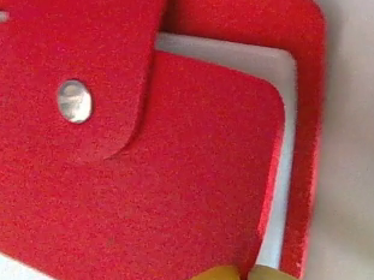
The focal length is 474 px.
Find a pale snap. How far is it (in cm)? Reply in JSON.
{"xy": [73, 100], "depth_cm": 11.3}
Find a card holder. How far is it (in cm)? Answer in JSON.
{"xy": [109, 170], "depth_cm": 11.4}
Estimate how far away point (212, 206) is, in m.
0.10
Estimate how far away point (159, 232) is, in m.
0.11
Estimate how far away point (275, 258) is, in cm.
10.8
